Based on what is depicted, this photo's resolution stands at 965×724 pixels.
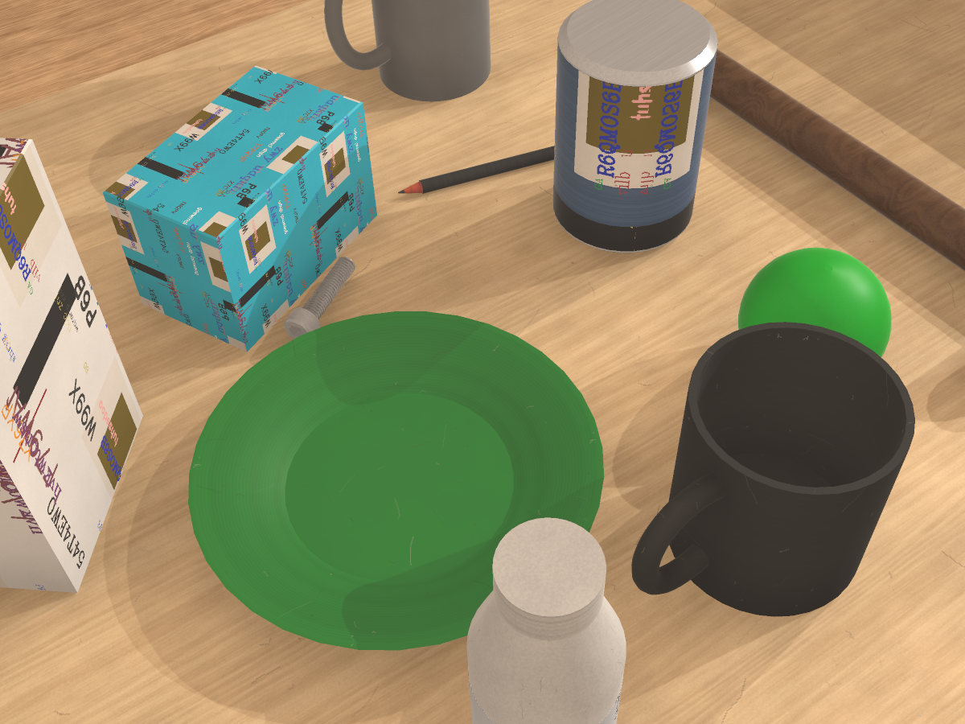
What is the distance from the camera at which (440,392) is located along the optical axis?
52.1 cm

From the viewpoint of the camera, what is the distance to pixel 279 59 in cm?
70.9

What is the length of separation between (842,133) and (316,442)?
0.325 metres

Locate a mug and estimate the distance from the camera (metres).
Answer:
(786, 433), 0.481 metres

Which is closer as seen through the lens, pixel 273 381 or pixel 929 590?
pixel 929 590

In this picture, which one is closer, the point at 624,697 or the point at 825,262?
the point at 624,697

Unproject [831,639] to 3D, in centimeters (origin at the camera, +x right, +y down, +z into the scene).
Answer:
(13.6, 10.8, 44.0)

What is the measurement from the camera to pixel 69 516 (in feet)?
1.475

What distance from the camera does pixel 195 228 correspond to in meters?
0.495

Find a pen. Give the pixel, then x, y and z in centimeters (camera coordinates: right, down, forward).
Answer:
(481, 171), at (-0.1, -10.4, 62.2)

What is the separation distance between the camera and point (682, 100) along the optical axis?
20.30 inches

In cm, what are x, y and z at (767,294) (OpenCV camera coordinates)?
(12.3, -2.9, 48.8)

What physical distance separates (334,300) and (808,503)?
0.889ft

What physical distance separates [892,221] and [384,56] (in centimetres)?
29.8

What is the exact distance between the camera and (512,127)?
0.658 meters

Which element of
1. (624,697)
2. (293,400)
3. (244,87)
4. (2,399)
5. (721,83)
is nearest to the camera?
(2,399)

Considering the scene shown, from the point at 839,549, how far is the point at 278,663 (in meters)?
0.217

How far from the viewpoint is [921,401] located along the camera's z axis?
517 millimetres

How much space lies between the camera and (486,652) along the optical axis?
31.9 cm
